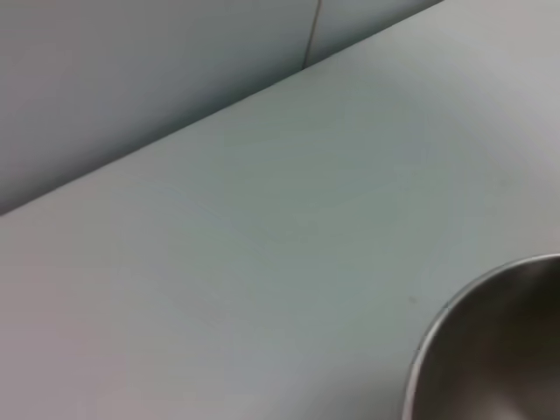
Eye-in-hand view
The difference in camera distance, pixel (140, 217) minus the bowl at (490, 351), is 7.4 centimetres.
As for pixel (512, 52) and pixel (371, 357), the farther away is pixel (512, 52).
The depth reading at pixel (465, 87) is 46.5 centimetres.
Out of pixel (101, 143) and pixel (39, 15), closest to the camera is pixel (39, 15).
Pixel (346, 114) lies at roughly 42.0 centimetres from the camera.
